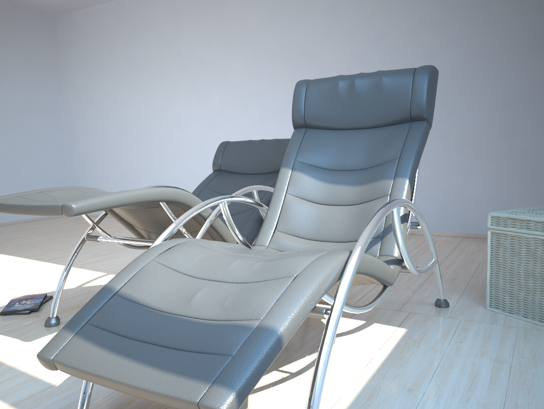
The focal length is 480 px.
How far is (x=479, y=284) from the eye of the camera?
117 inches

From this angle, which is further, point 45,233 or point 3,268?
point 45,233

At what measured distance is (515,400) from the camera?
1617 mm

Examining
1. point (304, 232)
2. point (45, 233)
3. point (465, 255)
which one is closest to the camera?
point (304, 232)

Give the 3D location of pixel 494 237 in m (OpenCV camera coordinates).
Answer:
(1.14, 0.17, 2.46)

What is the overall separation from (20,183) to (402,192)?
6.06 m

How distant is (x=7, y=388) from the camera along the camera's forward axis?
5.94 ft

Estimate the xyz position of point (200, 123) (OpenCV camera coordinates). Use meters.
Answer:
(-0.89, -1.00, 5.93)

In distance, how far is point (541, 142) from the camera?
13.6 feet

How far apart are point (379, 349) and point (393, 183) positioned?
2.36 feet

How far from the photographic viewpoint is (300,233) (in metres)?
2.23

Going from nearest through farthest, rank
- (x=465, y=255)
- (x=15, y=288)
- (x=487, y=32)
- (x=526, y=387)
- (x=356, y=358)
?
(x=526, y=387)
(x=356, y=358)
(x=15, y=288)
(x=465, y=255)
(x=487, y=32)

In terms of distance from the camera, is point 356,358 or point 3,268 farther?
point 3,268

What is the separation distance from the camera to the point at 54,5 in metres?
6.52

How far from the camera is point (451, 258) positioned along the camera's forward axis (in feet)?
12.1

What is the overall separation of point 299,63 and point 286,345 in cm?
373

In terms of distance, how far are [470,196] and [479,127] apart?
63 centimetres

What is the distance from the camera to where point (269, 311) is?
119 cm

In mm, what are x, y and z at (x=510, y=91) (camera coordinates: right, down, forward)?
(2089, -989, 4204)

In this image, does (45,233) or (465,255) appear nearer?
(465,255)

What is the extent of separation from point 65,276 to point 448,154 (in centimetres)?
349

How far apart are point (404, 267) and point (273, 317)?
47.7 inches

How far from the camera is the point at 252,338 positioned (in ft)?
3.66
